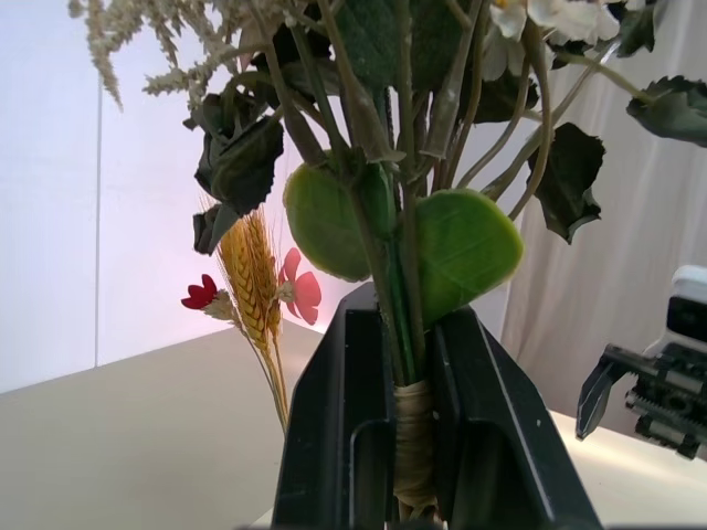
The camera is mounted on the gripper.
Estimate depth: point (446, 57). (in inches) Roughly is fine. 3 in
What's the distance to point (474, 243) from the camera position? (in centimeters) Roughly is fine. 7 cm
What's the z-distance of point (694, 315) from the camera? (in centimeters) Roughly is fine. 28 cm
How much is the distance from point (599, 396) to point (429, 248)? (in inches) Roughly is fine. 11 in
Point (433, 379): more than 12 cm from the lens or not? no
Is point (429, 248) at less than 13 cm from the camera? yes
